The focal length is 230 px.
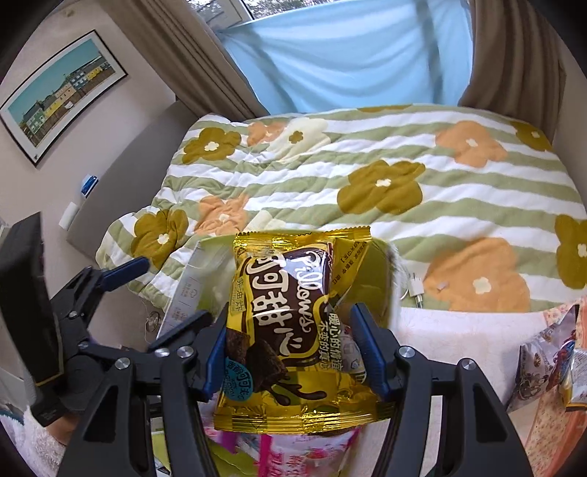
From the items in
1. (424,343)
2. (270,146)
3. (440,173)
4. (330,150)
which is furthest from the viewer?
(270,146)

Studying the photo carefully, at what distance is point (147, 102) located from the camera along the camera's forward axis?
0.91 metres

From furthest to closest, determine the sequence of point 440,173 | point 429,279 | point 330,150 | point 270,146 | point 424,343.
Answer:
point 270,146, point 330,150, point 440,173, point 429,279, point 424,343

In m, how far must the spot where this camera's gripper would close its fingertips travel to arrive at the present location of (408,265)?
0.41

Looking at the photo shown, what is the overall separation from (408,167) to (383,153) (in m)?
0.12

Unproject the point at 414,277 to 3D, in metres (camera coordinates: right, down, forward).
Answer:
(0.257, 0.056, 0.435)

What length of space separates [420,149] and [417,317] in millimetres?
628

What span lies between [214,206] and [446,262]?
2.651ft

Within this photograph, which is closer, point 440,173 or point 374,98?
point 440,173

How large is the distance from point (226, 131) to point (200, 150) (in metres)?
0.18

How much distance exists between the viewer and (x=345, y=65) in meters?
0.89

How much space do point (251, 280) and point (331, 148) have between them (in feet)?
2.65

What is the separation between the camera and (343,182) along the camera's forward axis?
2.204 ft

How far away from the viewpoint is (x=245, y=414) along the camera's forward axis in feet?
0.27

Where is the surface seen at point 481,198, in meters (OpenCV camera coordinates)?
(0.513, -0.145, 0.445)

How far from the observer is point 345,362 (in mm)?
95

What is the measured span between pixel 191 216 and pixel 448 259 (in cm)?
85.7

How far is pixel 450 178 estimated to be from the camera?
52.2cm

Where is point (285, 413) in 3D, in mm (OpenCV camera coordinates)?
(-4, 74, 83)

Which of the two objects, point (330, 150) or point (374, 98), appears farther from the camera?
point (374, 98)

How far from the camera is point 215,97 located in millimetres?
1063

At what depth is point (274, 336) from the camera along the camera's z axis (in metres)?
0.10

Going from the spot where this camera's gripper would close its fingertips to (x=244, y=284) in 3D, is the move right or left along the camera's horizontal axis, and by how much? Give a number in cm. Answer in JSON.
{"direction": "left", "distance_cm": 2.5}

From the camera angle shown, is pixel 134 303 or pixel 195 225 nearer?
pixel 195 225

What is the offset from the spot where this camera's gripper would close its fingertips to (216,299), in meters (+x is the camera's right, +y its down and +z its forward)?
(-0.114, 0.033, 0.179)

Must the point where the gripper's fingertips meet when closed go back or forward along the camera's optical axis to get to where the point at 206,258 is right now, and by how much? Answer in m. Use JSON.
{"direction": "forward", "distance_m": 0.161}

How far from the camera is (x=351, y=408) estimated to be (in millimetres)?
83
